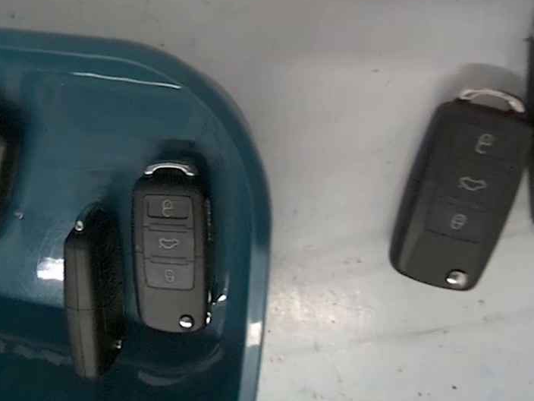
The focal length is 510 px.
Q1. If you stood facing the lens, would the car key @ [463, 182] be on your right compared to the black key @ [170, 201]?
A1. No

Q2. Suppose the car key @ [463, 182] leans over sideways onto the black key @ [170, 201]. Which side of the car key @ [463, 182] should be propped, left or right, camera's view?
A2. Left

